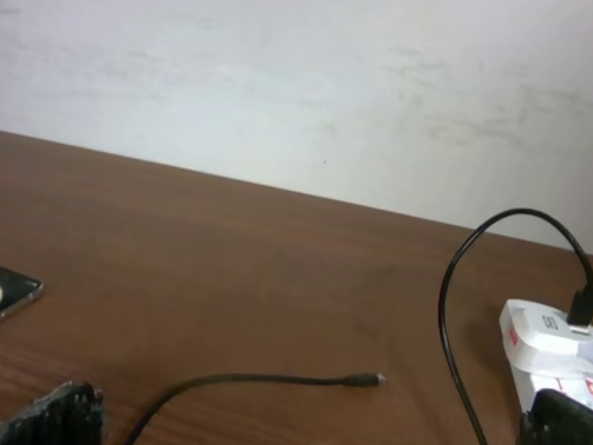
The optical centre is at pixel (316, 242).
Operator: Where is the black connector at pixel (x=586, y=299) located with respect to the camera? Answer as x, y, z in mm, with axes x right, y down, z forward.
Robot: [199, 41, 329]
